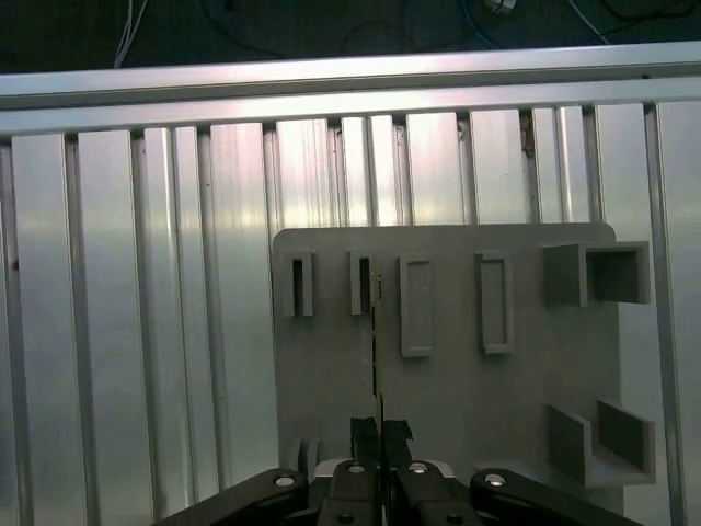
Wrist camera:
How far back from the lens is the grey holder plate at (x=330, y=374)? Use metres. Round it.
0.25 m

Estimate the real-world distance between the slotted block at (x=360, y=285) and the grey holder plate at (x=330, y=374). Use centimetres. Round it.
6 cm

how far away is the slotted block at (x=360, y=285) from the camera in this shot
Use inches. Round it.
10 in

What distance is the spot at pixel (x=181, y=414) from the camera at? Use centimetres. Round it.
26 cm

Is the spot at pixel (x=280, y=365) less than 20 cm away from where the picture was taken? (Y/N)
N

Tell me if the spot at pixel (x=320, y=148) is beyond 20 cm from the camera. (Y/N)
Y

